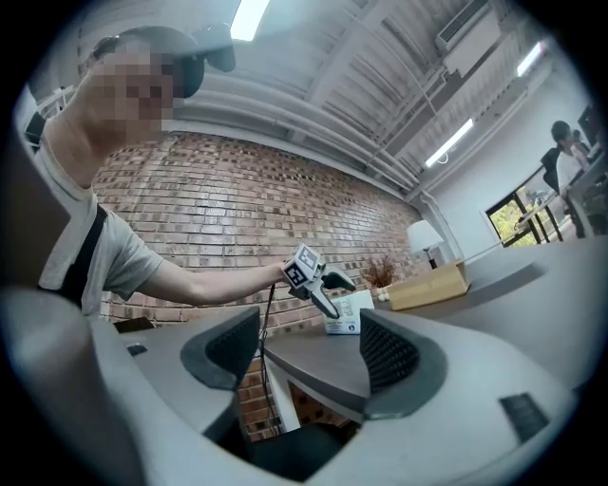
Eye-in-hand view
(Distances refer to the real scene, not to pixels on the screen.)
Compute the norm of the vector from pixel (313, 355) to pixel (256, 228).
=> About 72.2 cm.
At which pixel can you see any pack, and how far away, in cm?
=> (343, 310), 31.5 cm
